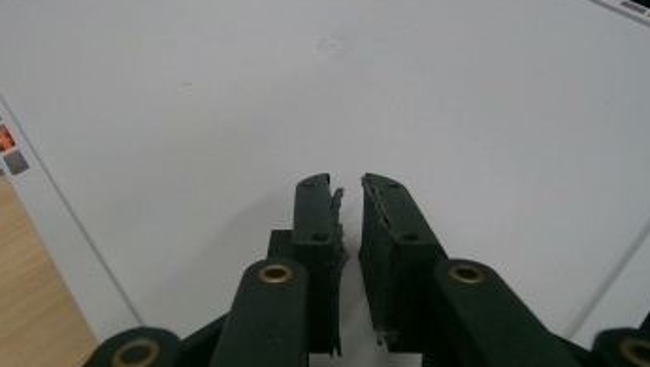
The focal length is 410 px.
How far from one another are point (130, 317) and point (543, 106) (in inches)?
5.80

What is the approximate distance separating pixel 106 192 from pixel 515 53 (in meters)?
0.158

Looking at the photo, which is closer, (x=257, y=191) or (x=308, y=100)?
(x=257, y=191)

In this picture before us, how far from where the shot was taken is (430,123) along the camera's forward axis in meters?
0.141

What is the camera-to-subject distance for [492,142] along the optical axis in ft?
0.451

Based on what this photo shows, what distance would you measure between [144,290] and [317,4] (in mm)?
138

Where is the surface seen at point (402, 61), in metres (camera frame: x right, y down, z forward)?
(0.030, -0.047, 0.160)

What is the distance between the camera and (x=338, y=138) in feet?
0.441

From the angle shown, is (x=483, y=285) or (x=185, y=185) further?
(x=185, y=185)

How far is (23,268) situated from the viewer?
0.274 metres

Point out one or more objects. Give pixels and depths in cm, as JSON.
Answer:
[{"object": "white top shelf", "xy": [283, 74], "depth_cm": 15.1}]

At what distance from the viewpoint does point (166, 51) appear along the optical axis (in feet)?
0.505

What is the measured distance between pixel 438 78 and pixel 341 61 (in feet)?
0.120

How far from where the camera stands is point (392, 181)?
0.095 m

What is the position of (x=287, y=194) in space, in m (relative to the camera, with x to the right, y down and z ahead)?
(-0.011, 0.003, 0.120)

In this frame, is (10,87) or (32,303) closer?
(10,87)

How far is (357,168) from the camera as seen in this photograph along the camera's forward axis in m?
0.115

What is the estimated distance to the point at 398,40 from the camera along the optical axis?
0.550 feet
